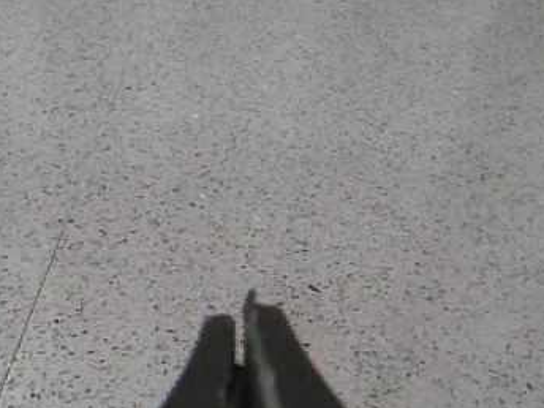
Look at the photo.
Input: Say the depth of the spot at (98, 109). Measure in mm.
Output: 452
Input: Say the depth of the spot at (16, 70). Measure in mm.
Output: 472
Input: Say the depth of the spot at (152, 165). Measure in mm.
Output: 419
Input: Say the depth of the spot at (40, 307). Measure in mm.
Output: 336
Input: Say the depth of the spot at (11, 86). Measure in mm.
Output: 459
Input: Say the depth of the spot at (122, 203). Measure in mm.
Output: 393
